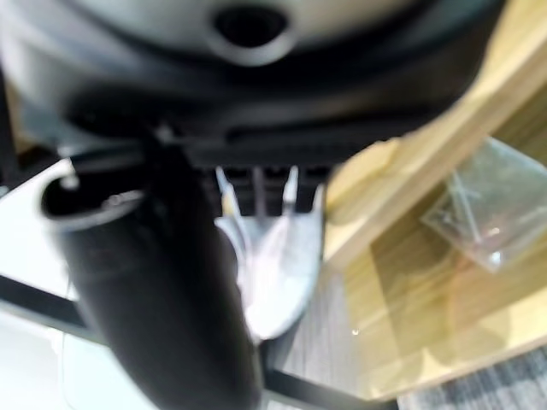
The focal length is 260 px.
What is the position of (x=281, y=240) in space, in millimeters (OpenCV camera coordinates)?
(6, 19, 179)

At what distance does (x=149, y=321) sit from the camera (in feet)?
0.21

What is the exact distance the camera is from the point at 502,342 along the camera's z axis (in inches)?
8.67

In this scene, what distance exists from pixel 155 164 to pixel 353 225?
0.13 metres

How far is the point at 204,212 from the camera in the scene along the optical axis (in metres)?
0.07

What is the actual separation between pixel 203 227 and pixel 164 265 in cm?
1.4

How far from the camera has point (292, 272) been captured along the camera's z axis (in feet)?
0.57

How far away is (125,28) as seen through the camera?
0.130ft

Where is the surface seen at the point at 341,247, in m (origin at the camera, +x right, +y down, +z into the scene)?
(0.045, 0.023, 0.168)

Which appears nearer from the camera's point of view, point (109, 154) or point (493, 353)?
point (109, 154)

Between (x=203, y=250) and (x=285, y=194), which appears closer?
(x=203, y=250)

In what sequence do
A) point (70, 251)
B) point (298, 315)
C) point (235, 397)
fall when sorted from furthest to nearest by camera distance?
point (298, 315)
point (235, 397)
point (70, 251)

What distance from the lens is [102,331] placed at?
0.07 metres

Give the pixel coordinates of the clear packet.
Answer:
(479, 213)

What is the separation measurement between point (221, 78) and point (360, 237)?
137mm

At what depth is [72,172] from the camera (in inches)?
2.47

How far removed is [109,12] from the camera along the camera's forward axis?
0.124 ft

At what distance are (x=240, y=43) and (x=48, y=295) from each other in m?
0.29
